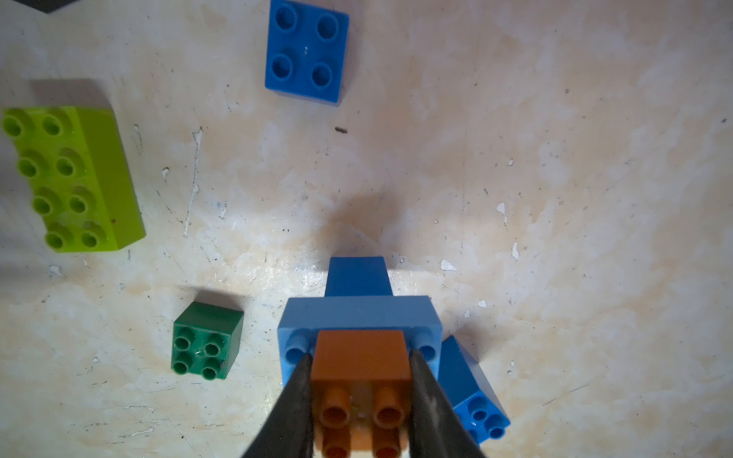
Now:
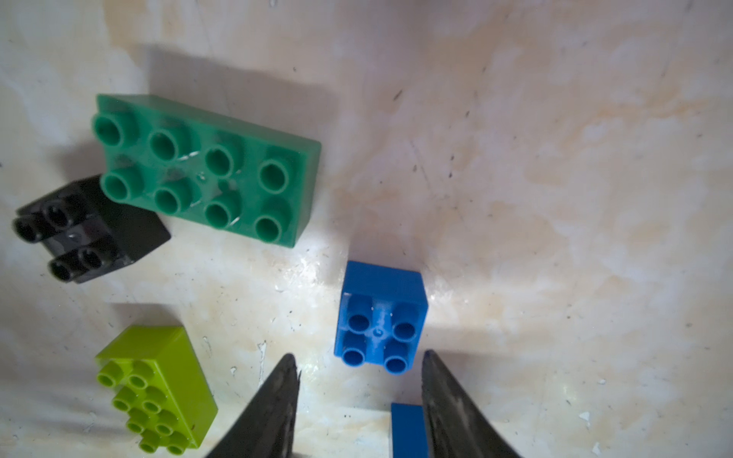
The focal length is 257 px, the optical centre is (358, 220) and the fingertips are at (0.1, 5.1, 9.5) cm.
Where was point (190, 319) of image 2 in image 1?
[120, 99]
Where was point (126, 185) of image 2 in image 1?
out of view
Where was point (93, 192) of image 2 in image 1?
out of view
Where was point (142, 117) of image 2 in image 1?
out of view
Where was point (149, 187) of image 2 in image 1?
out of view
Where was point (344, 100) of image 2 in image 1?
out of view
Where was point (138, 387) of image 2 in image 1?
[51, 134]
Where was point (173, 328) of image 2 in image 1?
[100, 110]
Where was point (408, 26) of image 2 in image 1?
out of view
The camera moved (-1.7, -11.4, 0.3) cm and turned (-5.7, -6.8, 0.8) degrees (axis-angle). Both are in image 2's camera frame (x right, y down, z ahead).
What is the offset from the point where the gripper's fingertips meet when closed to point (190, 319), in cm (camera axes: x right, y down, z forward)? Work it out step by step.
Match in image 1: (120, 99)
Lens distortion: small
Without the rotation = (120, 99) rotated by (5.7, 6.8, -0.8) degrees = (160, 83)
Shift in y = 83 - 319 = -236 px
Pixels from centre = 83 - 220 = -137 px
Depth = (focal length * move down - pixels from centre * move ahead) / shift = (257 * (-11.4) - (-137) * 0.3) / (-236) = (-2929.8 - (-41.1)) / (-236) = -2888.7 / (-236) = 12.2 cm
Right of the camera: about -8.0 cm
Down from the camera: about 4.4 cm
From the fingertips = (right, down, depth) - fingertips = (-8.0, 4.4, 12.2) - (0.1, 5.1, 9.5) = (-8.1, -0.7, 2.7) cm
If I closed now, would that point be between the fingertips? no
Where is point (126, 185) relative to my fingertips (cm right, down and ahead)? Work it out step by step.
Match in image 1: out of view, so can't triangulate
Depth by eye: about 7.8 cm
Right of the camera = (x - centre x) * depth / focal length = (126 - 358) * 7.8 / 257 = -7.0 cm
Down from the camera = (y - centre y) * depth / focal length = (185 - 220) * 7.8 / 257 = -1.1 cm
From the fingertips = (right, down, depth) - fingertips = (-7.0, -1.1, 7.8) - (0.1, 5.1, 9.5) = (-7.1, -6.2, -1.7) cm
If I closed now, would that point be between the fingertips? no
